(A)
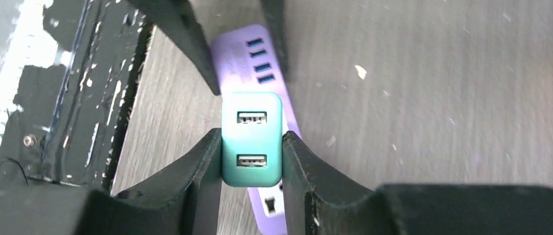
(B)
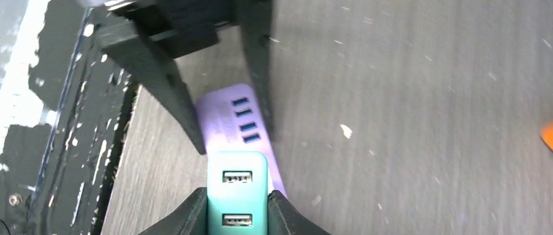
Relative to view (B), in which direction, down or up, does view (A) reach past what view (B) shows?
down
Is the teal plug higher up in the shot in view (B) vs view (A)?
no
